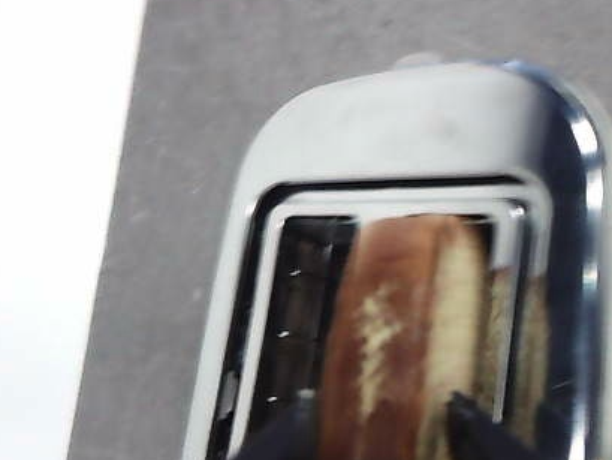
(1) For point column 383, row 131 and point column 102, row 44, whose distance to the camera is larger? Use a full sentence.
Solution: Of point column 383, row 131 and point column 102, row 44, the more remote from the camera is point column 102, row 44.
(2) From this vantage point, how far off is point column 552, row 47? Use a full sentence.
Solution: The range from the camera to point column 552, row 47 is 16.3 inches.
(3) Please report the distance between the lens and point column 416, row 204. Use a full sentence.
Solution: The depth of point column 416, row 204 is 9.2 inches.
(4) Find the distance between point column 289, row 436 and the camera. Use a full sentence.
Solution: By my estimate, point column 289, row 436 is 4.6 inches from the camera.
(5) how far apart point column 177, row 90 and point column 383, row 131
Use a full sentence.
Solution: distance from point column 177, row 90 to point column 383, row 131 is roughly 16.4 inches
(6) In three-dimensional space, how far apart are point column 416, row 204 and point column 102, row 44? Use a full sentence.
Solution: Going straight from point column 416, row 204 to point column 102, row 44 covers 19.7 inches.
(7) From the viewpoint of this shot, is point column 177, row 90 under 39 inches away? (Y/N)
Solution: Y.
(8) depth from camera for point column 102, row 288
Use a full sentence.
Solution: The distance from the camera to point column 102, row 288 is 24.9 inches.
